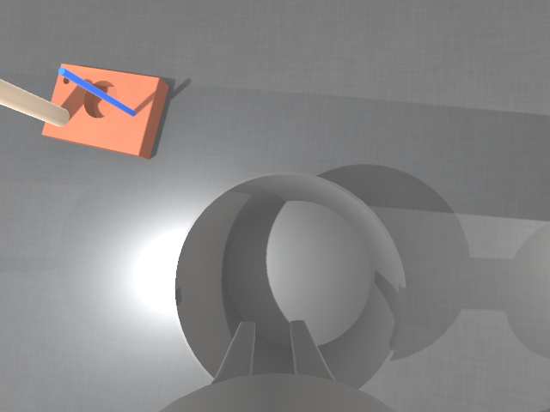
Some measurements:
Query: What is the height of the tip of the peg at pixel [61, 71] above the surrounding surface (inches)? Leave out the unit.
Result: 2.5
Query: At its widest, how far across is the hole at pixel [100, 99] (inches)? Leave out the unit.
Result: 1.3
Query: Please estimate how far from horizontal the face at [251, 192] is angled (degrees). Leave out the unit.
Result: 84
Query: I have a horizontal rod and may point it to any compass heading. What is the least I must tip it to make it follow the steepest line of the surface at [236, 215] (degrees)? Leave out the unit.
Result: 80
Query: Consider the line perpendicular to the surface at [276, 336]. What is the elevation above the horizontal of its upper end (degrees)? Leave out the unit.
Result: 89
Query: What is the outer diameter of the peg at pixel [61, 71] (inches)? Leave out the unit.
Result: 0.2
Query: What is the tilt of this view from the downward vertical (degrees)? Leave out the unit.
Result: 13
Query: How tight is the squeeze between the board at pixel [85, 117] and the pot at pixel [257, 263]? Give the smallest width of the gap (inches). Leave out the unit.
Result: 3.7
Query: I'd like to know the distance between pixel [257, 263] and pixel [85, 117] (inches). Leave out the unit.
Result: 7.4
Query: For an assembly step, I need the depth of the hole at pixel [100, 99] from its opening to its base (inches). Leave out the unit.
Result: 0.4
